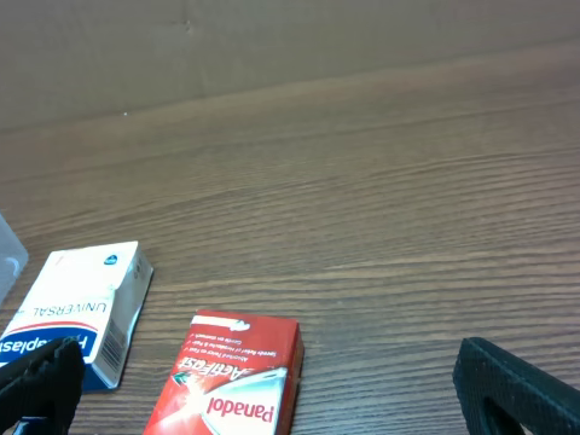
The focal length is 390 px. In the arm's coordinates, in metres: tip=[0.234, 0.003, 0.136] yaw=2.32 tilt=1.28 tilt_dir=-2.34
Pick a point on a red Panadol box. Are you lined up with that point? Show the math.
Red Panadol box: at (231, 381)
Spot straight below the gripper: below the image
Gap right in the image ≈ -0.035 m
Gap up in the image ≈ 0.050 m
Image right, in the arm's axes = (cos(yaw), sin(yaw)) = (cos(2.32), sin(2.32)) = (-0.681, 0.732)
Image up, in the arm's axes = (-sin(yaw), cos(yaw)) = (-0.732, -0.681)
Move = gap right × image right + gap up × image up = -0.035 × (-0.681, 0.732) + 0.050 × (-0.732, -0.681) = (-0.013, -0.060) m
Goal = tip + move = (0.234, 0.003) + (-0.013, -0.060) = (0.221, -0.057) m
Distance to move = √((-0.013)² + (-0.060)²) = 0.061 m
Lined up (within 0.02 m)? 0.061 ≥ 0.02, so no
